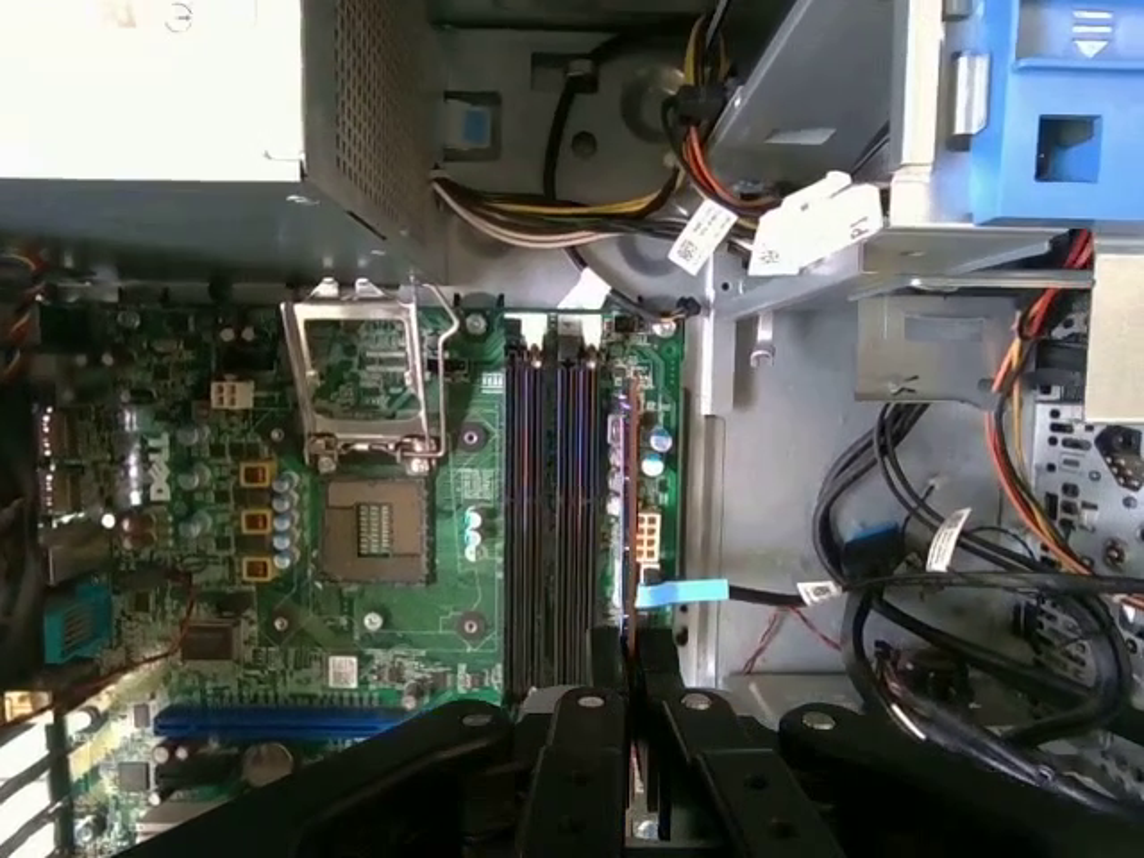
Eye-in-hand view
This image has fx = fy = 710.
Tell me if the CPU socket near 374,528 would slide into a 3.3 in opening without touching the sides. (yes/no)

yes

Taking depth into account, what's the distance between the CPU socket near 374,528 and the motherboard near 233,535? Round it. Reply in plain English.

That's roughly 2 in.

